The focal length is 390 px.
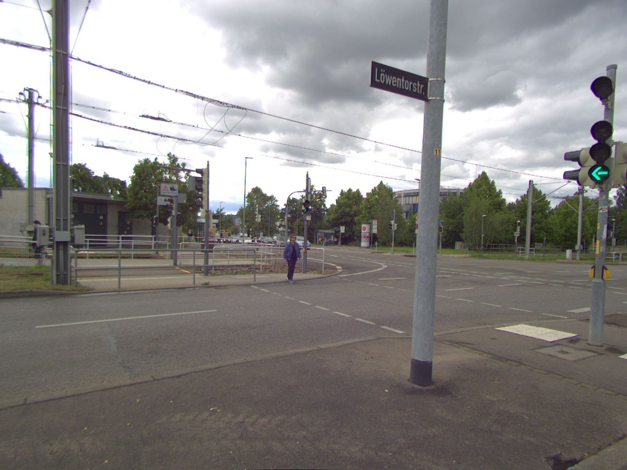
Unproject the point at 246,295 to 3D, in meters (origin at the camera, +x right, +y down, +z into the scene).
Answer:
(-1.57, 1.37, 8.96)

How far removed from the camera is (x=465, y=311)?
7992 millimetres

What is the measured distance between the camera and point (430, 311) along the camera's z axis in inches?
312

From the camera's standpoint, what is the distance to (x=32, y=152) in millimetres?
20069

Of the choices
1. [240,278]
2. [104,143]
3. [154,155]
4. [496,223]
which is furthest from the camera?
[496,223]

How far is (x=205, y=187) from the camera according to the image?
532 inches

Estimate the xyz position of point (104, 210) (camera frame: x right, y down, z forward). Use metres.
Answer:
(-16.39, -1.85, 29.51)

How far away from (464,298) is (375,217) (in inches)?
2110

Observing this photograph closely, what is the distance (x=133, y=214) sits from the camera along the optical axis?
32942 millimetres

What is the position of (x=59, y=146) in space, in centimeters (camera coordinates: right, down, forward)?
(-642, -216, 945)

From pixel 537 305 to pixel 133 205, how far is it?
2946cm

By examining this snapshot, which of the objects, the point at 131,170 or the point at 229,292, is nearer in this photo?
the point at 229,292

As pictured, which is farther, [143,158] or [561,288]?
[143,158]

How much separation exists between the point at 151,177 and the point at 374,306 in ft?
83.4

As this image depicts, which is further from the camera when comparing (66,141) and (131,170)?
(131,170)

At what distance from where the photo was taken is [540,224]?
65903mm

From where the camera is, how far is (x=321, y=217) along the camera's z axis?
7740 cm

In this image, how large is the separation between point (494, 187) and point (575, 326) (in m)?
66.8

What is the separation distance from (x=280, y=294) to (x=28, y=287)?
5.67 m

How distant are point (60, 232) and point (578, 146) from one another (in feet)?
35.8

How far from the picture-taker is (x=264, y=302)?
825 cm

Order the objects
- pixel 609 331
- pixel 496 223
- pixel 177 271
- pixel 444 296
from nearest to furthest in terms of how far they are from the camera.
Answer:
pixel 609 331, pixel 444 296, pixel 177 271, pixel 496 223

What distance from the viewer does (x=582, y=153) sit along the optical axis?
5.95 meters
